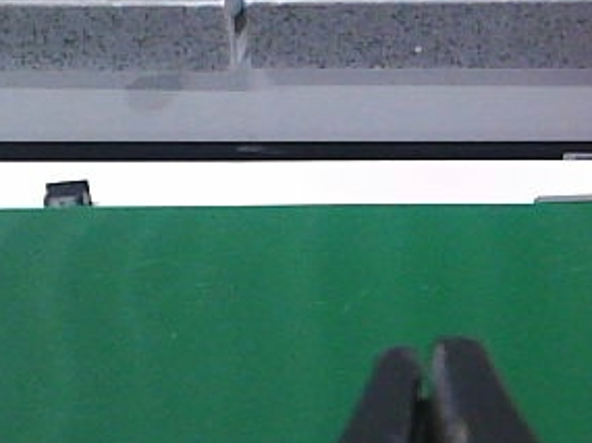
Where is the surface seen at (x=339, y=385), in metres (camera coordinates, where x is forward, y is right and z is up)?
(0.299, 0.013, -0.047)

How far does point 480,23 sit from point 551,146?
9.0 centimetres

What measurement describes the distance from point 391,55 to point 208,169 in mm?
124

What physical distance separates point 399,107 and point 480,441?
47.9 centimetres

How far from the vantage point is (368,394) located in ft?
0.33

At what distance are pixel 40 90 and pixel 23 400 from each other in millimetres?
311

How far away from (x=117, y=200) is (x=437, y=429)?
476 millimetres

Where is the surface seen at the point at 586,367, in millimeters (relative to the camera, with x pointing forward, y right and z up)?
(295, 85, -43)

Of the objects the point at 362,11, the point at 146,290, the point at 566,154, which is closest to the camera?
the point at 146,290

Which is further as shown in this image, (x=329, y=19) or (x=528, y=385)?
(x=329, y=19)

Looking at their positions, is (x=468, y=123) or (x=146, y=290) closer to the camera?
(x=146, y=290)

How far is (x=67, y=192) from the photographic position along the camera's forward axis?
53.9cm

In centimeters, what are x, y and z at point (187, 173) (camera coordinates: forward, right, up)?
(57.5, -5.9, 2.7)

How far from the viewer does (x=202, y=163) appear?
1.915 feet

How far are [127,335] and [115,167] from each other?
0.895 ft

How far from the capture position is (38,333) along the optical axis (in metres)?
0.34

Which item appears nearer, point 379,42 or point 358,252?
point 358,252

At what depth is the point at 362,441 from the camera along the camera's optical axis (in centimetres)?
9.1

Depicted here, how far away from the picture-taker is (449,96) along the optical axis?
0.55m

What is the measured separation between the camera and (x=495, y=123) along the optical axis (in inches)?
21.92

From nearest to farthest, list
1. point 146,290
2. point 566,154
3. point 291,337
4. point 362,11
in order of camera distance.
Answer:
1. point 291,337
2. point 146,290
3. point 362,11
4. point 566,154

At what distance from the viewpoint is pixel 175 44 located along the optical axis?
54.2 cm

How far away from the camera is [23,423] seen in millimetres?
299
